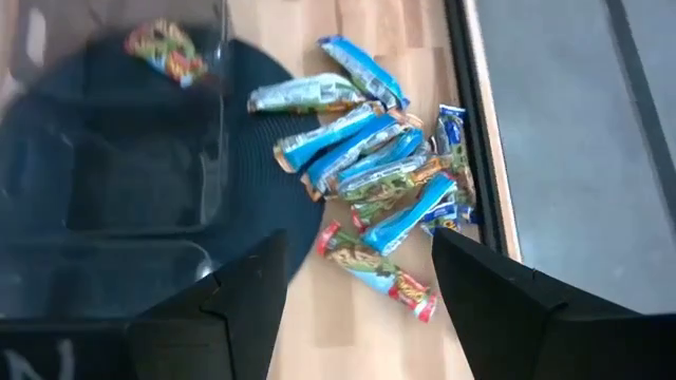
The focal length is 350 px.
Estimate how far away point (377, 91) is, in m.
0.391
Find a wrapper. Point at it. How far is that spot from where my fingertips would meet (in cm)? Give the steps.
Where the fingertips would meet: at (369, 246), depth ≈ 10.9 cm
Wrapper: at (341, 248), depth ≈ 34.5 cm
Ahead = object depth − fingertip depth = 34.5 − 10.9 = 23.6 cm
Right of the fingertips ≈ -0.5 cm
Down from the fingertips ≈ 4.2 cm
Distance = √(ahead² + right² + down²) = √(23.6² + (-0.5)² + 4.2²) = 24.0 cm
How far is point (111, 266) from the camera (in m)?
0.290
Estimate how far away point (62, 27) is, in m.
0.378
